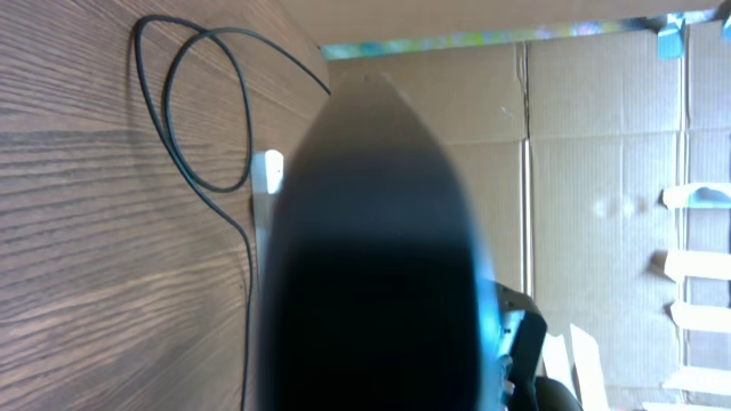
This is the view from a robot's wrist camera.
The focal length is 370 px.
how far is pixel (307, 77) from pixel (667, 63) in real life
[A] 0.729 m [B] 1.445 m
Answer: A
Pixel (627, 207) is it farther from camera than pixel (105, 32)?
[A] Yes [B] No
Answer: A
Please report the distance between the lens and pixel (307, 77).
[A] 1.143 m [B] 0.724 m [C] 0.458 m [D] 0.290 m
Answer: B
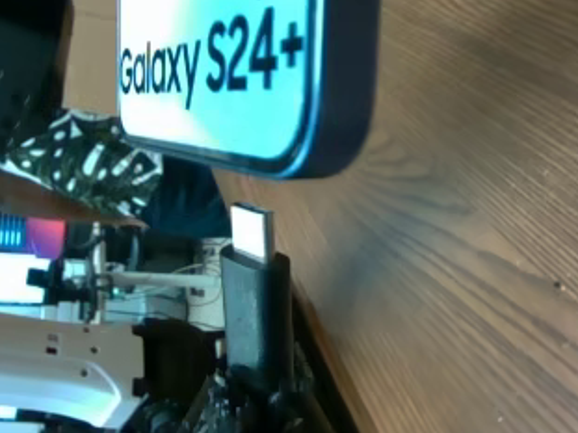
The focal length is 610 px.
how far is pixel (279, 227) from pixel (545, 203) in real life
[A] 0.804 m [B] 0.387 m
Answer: B
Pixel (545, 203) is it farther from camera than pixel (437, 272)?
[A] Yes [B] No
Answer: B
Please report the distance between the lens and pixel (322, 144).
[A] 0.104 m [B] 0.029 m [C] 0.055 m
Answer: C
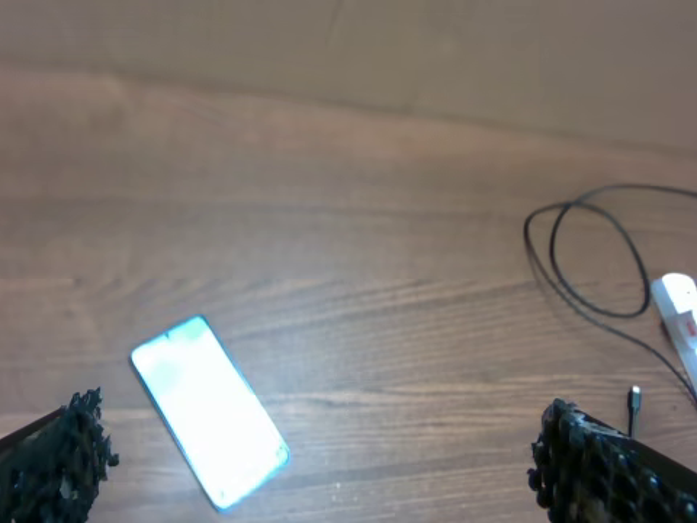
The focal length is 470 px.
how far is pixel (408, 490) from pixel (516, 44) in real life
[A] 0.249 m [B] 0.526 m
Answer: B
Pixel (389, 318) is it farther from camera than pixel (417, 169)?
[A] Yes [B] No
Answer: B
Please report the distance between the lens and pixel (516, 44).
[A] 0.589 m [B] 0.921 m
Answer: A
